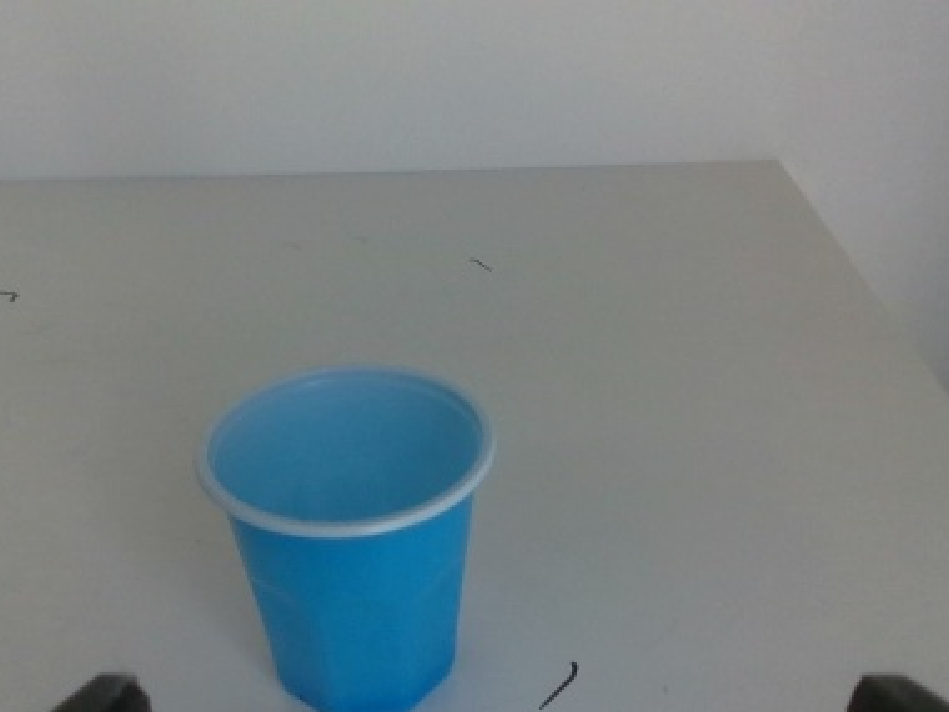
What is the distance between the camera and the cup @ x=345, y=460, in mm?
roughly 318 mm
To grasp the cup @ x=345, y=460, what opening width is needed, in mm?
roughly 61 mm
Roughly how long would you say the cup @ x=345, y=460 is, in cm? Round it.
roughly 9 cm
